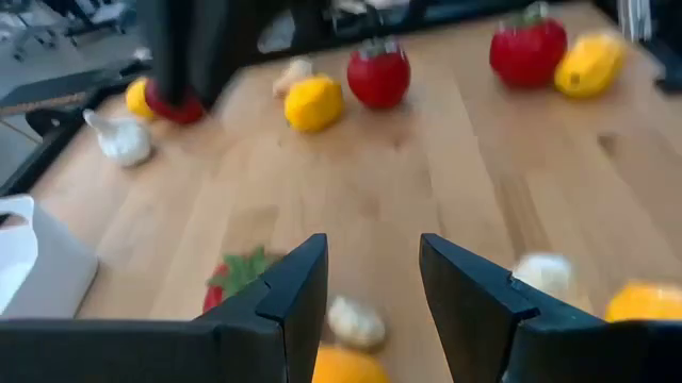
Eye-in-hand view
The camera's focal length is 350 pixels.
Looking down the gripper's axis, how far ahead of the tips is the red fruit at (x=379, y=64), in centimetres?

27.2 centimetres

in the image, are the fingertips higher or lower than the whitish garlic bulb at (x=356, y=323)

higher

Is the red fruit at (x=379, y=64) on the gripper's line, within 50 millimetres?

no

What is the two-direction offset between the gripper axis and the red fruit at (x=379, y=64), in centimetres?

right by 2.5 centimetres and up by 6.1 centimetres

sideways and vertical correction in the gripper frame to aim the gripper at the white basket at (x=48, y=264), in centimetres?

left by 24.5 centimetres and down by 8.9 centimetres

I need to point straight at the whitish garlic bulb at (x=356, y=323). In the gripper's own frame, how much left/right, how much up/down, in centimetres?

left by 0.3 centimetres and down by 8.5 centimetres

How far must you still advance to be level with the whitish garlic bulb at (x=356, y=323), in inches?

2.7 inches

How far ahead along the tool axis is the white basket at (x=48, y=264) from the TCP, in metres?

0.138 metres

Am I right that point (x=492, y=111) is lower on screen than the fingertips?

no

